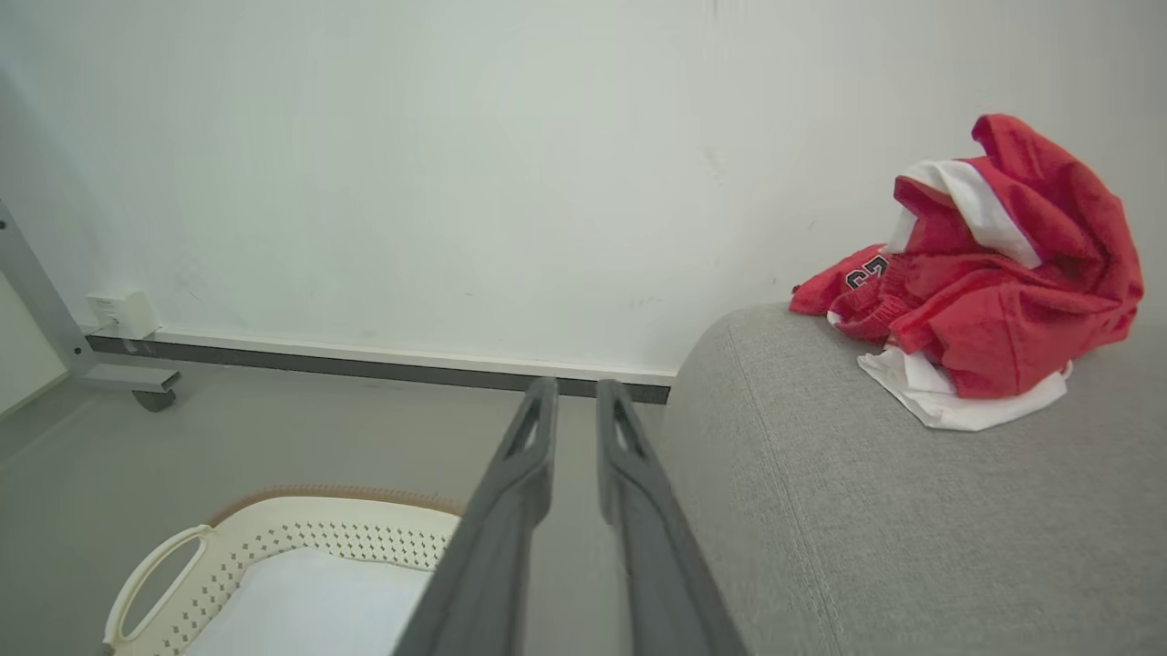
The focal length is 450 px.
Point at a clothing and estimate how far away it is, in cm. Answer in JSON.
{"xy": [994, 311], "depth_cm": 24.4}
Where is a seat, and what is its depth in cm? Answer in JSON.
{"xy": [865, 529], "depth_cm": 22.9}
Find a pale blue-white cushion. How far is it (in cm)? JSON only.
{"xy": [310, 600], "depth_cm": 46.4}
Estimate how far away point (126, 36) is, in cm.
57.2
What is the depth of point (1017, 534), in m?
0.204
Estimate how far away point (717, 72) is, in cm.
53.9
